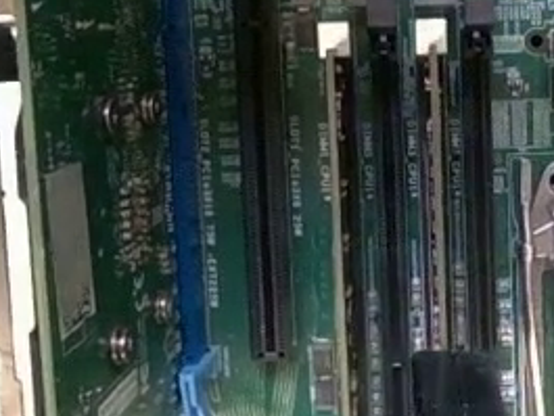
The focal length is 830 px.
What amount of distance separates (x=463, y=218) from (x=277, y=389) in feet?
0.197

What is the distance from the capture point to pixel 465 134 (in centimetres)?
18.1

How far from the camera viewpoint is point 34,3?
12.4 centimetres

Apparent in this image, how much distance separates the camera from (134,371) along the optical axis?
163mm

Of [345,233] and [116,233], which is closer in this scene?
[116,233]

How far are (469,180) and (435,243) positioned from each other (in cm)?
1.6

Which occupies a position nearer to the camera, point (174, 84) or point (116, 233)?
point (116, 233)

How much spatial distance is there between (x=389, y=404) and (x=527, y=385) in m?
0.032

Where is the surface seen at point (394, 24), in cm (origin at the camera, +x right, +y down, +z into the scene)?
(2.5, -4.0, 17.5)

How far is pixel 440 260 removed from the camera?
186mm

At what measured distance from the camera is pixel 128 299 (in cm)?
15.9

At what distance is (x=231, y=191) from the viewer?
0.194 meters

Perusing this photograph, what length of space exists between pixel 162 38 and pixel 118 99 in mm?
31

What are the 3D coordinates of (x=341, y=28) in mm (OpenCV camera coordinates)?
(13, -37, 168)

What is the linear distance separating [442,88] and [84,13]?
7.7cm

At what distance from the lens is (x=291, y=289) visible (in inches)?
7.69

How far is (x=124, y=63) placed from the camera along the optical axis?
0.517 feet

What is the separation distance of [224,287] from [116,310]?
0.153 ft

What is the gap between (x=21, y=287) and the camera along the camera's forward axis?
0.424 ft

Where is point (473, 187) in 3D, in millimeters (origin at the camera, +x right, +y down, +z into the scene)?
(44, -5, 183)
